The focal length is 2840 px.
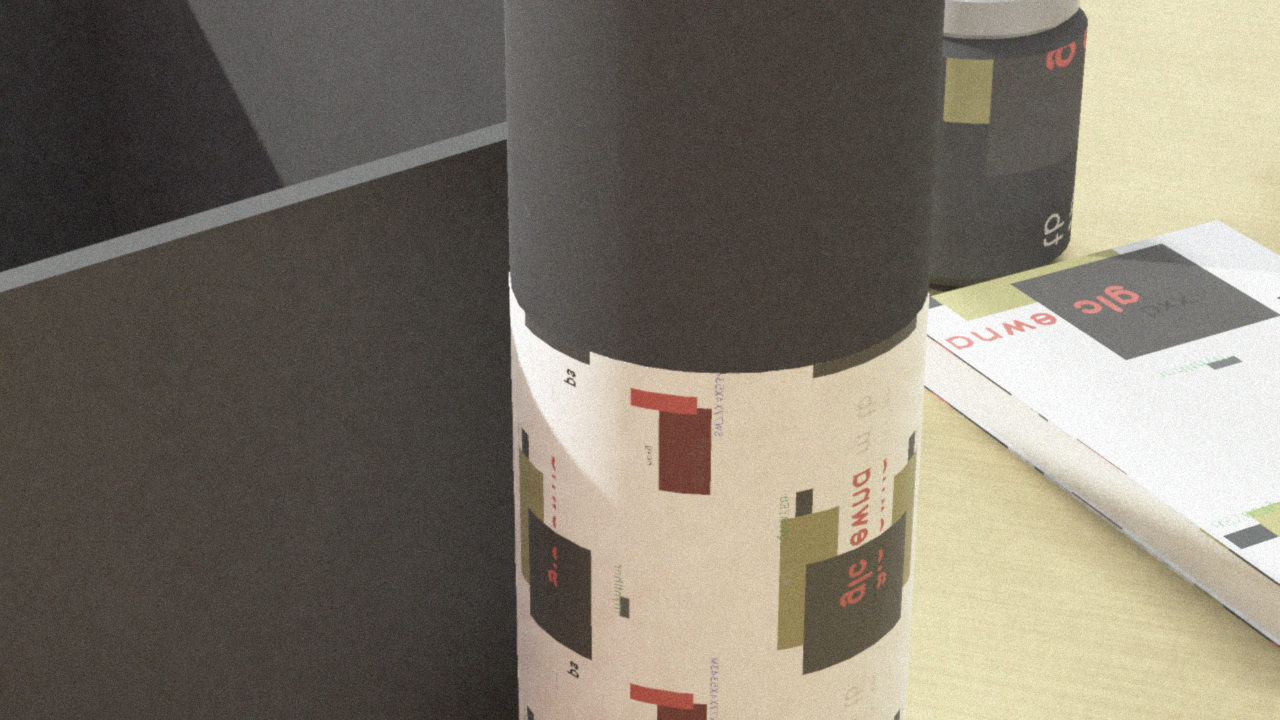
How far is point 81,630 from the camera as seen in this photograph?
599 mm

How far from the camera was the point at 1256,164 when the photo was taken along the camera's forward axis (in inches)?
40.38

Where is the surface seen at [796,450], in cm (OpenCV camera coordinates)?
(3.1, 1.8, 56.8)

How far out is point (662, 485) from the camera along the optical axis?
571 mm

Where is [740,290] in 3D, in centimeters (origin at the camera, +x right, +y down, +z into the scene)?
(1.9, -1.3, 54.9)

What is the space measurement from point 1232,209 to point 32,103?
1.349ft

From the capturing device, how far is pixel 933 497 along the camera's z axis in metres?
0.818

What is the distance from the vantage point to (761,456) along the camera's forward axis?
567 mm

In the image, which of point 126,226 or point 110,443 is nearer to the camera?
point 110,443

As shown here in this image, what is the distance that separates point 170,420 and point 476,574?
4.00 inches

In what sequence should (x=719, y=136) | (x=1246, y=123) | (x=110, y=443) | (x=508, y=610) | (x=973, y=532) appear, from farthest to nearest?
1. (x=1246, y=123)
2. (x=973, y=532)
3. (x=508, y=610)
4. (x=110, y=443)
5. (x=719, y=136)

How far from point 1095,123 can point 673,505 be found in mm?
525

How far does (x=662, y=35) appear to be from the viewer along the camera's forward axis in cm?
52.6

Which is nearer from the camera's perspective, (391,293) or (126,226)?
(391,293)

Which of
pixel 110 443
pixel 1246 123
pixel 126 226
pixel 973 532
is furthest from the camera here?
pixel 1246 123

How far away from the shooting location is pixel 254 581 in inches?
24.56

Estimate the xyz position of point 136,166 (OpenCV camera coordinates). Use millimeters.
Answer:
(-159, -61, 895)

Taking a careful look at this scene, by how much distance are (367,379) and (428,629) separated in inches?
2.84

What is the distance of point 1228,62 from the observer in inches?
43.77

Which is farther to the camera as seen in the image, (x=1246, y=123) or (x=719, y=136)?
(x=1246, y=123)

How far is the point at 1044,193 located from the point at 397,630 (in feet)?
1.140

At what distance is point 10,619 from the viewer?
0.586 m

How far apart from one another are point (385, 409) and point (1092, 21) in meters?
0.593
